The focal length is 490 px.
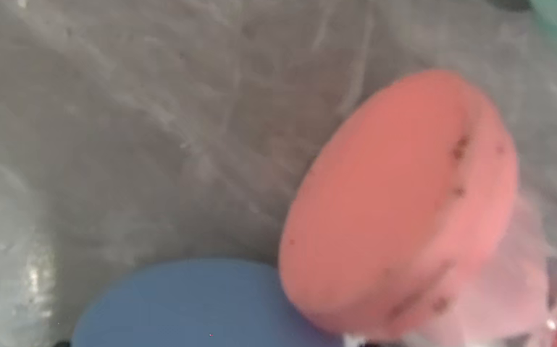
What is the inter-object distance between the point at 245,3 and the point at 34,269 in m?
0.066

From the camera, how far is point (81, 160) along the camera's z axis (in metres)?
0.094

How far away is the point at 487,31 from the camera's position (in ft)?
0.331

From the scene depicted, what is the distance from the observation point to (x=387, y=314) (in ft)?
0.221

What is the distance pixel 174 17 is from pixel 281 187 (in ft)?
0.129

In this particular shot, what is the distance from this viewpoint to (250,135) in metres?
0.099

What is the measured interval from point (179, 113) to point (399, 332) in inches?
2.09

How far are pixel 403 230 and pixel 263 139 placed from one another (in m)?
0.041

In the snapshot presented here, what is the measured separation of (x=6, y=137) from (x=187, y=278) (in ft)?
0.143

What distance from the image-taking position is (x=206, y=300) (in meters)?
0.088

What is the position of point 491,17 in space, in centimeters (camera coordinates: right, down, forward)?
(4.3, -3.0, 10.0)

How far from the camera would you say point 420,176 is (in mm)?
68

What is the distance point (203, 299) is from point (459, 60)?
67 millimetres

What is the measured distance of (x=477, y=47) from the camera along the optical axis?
10.2 cm

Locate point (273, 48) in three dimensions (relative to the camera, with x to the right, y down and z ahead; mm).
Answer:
(-1, -24, 94)

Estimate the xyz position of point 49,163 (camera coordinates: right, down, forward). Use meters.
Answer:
(-0.046, -0.002, 0.093)

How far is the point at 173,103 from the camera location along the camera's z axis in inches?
3.71

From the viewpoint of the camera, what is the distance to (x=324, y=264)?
7.7 centimetres
